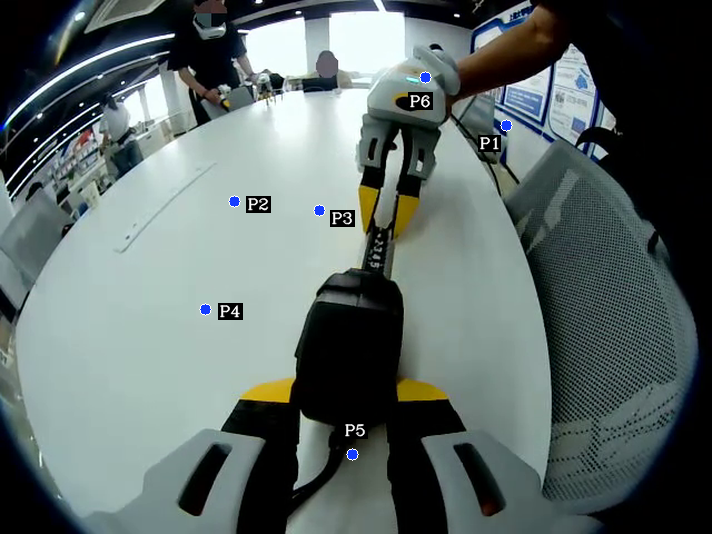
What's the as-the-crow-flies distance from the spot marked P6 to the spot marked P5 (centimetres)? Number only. 30.1
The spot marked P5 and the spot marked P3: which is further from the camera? spot marked P3
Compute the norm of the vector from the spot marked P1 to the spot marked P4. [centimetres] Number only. 339.3
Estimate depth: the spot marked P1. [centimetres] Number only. 205.4
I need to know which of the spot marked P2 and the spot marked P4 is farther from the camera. spot marked P2
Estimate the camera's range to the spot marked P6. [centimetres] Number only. 14.6
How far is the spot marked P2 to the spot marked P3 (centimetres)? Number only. 14.3
